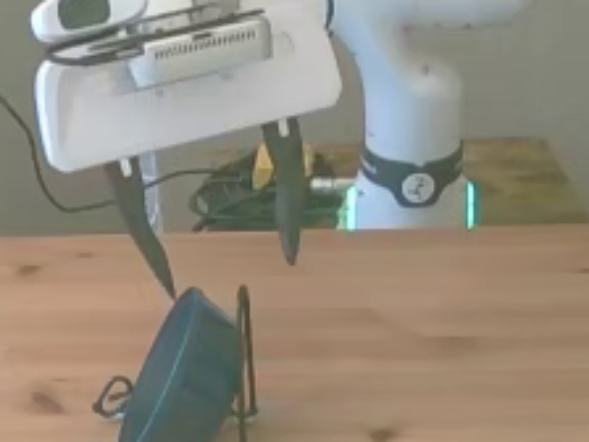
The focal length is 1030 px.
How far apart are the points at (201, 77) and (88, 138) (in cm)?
8.2
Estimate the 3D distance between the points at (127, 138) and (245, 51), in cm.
9.5
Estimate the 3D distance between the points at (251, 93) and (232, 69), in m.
0.019
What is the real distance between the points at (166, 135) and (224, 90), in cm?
4.7
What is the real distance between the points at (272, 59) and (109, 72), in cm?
10.6
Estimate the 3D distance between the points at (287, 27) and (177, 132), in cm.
9.9
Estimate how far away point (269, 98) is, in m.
0.669
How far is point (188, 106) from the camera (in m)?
0.655
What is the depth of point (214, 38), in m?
0.652
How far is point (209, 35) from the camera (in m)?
0.641
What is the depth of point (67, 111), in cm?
63.4
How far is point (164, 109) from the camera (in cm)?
65.1
